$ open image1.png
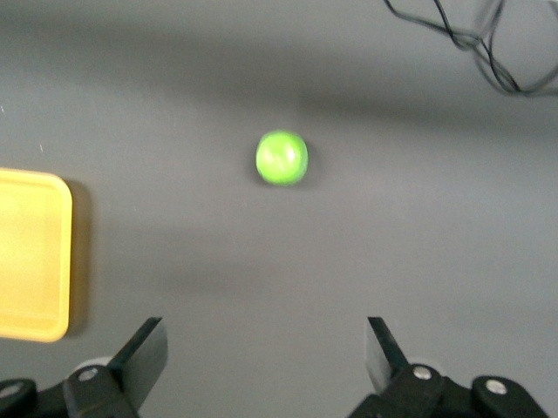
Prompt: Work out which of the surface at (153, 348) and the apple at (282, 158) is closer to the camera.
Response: surface at (153, 348)

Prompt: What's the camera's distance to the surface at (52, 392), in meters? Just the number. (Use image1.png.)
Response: 0.104

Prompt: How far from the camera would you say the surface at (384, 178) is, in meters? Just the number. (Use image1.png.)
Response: 0.506

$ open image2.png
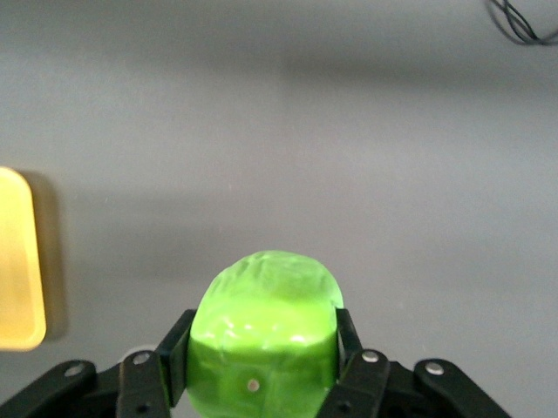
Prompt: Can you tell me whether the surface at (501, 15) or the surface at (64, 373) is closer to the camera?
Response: surface at (64, 373)

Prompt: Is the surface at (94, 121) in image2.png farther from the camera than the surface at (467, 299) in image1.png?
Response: No.

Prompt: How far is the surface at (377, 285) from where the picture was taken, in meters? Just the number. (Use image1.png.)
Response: 0.529

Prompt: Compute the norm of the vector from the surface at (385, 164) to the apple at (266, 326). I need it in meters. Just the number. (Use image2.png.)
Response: 0.378

